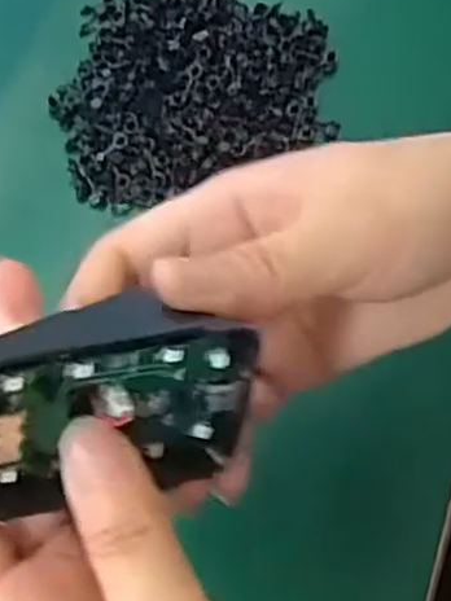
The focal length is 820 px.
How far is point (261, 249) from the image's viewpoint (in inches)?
8.22

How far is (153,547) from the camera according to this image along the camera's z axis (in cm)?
17.3

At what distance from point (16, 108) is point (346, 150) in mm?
220

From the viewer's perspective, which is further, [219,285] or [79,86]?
[79,86]

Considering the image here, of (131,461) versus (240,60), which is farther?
(240,60)

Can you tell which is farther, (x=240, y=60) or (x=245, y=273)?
(x=240, y=60)

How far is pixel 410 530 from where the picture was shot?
1.042ft

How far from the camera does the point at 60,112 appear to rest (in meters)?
0.39

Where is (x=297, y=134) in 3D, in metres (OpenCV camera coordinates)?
(0.031, -0.072, 0.384)

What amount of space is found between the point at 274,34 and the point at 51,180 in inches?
4.79

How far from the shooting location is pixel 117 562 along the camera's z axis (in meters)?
0.17

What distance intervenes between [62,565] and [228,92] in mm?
255

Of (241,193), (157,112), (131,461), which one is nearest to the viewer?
(131,461)

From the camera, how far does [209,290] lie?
19.8 centimetres

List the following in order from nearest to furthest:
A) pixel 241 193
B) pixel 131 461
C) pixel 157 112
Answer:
pixel 131 461 < pixel 241 193 < pixel 157 112

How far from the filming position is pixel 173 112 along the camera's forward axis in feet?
1.25

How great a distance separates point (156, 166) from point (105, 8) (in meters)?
0.09

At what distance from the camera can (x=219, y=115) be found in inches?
15.00

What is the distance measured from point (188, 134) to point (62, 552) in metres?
0.23

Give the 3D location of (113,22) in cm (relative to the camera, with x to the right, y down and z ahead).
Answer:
(-5.3, -12.7, 40.4)

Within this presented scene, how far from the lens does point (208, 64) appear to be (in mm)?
390

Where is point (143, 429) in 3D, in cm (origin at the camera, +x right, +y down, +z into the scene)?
(-2.0, 3.2, 20.0)

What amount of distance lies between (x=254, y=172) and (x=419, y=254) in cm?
5.1
